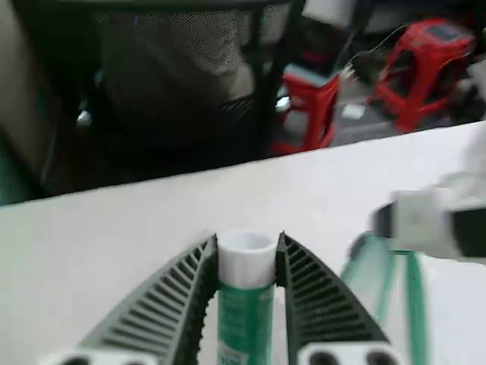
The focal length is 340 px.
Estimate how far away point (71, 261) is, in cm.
47.6
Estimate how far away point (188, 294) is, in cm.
9.8
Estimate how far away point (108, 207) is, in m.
0.54
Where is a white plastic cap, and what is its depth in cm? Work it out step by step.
Pixel: (247, 268)
Edges: (218, 259), (275, 259)
Size in the image = 275 - 218 = 57 px
Physical size ~ 2.0 cm
Distance = focal length * physical size / size in the image = 340 * 2.0 / 57 = 11.9 cm
